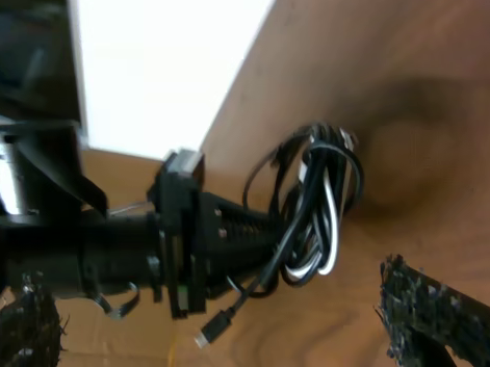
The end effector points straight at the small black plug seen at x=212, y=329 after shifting 3 millimeters right and 102 millimeters down.
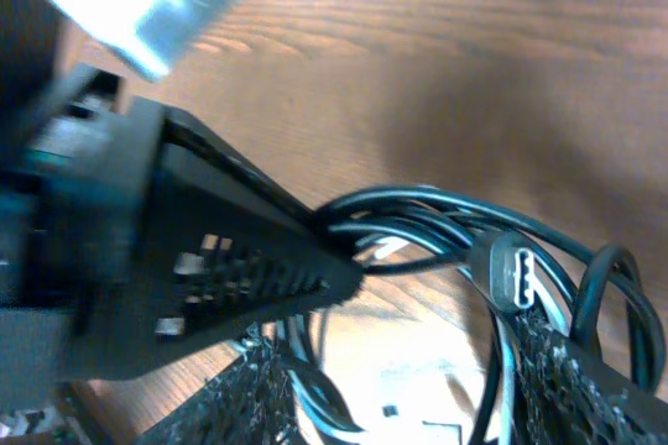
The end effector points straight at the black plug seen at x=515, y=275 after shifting 31 millimeters right and 19 millimeters up.
